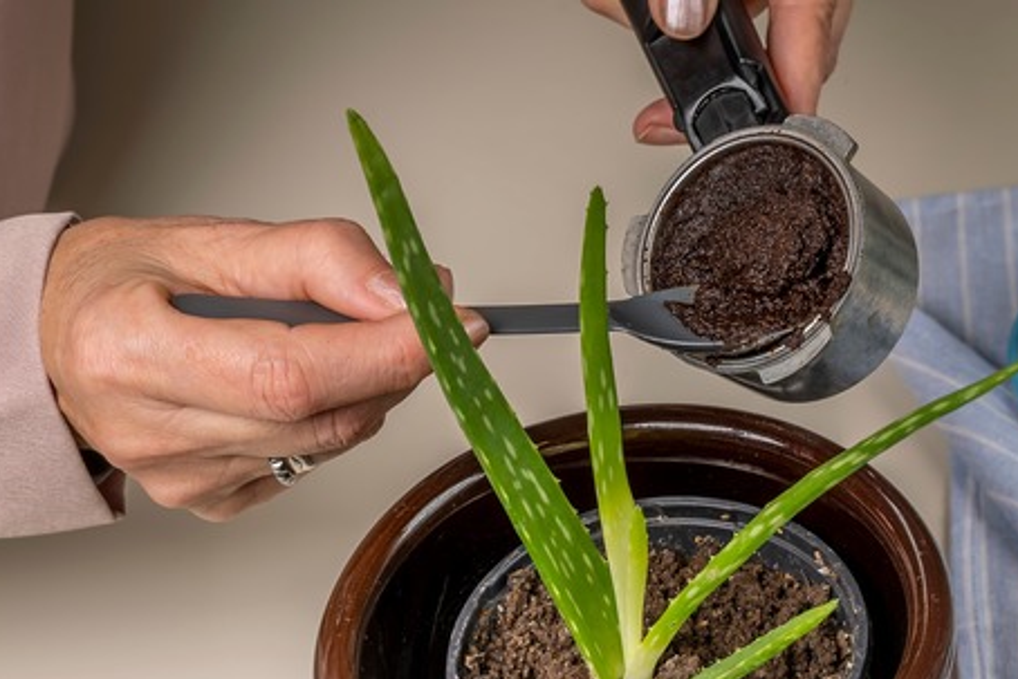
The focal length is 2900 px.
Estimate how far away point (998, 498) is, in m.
0.86
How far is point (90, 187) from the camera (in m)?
1.04
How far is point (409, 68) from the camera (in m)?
1.07
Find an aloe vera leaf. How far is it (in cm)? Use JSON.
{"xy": [498, 431], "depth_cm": 64.9}
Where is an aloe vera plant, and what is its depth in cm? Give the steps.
Position in the image: (624, 529)
Opposite edges: (348, 113), (772, 650)
Size in the image = sqrt((772 - 348)^2 + (650 - 113)^2) = 684 px
Actual size: about 15.7 cm
Distance from the camera = focal length * actual size / size in the image = 2900 * 15.7 / 684 = 66.6 cm
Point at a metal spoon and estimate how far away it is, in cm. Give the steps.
Position in the image: (498, 319)
Opposite edges: (171, 301), (718, 341)
Size in the image = sqrt((718 - 171)^2 + (341 - 301)^2) = 548 px
Actual size: about 13.7 cm
Distance from the camera = focal length * actual size / size in the image = 2900 * 13.7 / 548 = 72.5 cm
